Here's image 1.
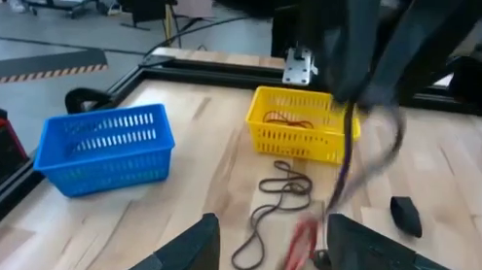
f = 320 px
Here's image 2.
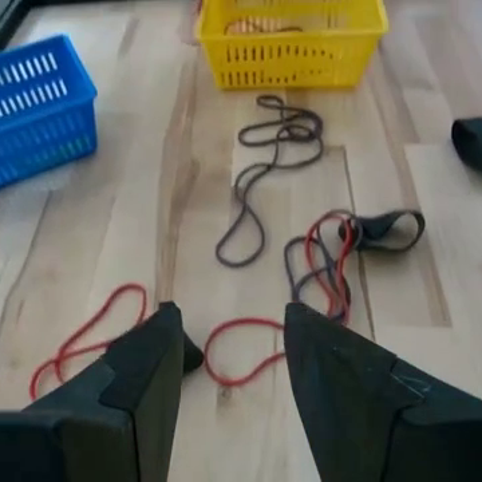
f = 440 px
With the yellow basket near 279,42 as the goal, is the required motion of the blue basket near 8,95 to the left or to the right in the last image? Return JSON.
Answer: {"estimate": "right"}
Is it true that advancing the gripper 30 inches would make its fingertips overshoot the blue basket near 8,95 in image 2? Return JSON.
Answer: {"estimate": true}
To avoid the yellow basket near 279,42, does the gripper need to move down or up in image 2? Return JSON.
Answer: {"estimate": "down"}
